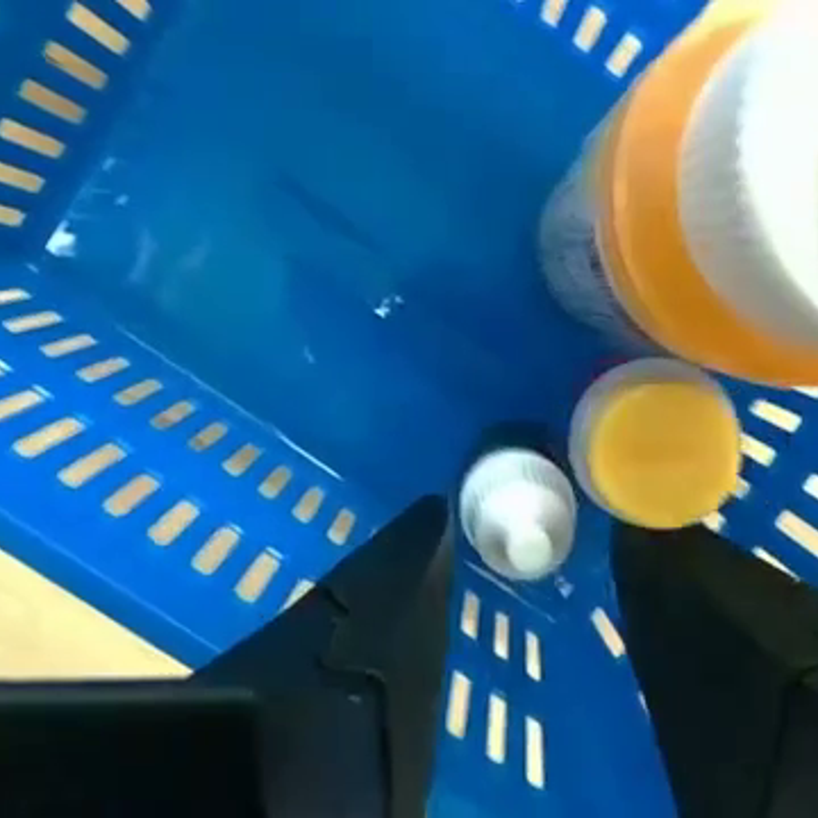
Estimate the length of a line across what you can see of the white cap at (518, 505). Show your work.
True span ≈ 1.9 cm
Opposite edges: (518, 448), (518, 578)
Span in pixels = 578 − 448 = 130 px
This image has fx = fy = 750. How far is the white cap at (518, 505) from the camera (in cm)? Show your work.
Distance = focal length × true span / span in pixels = 750 × 1.9 / 130 = 11.0 cm
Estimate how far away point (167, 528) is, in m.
0.102
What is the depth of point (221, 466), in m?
0.122
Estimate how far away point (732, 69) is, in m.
0.051
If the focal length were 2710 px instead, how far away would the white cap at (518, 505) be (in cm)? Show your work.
Distance = focal length × true span / span in pixels = 2710 × 1.9 / 130 = 39.6 cm
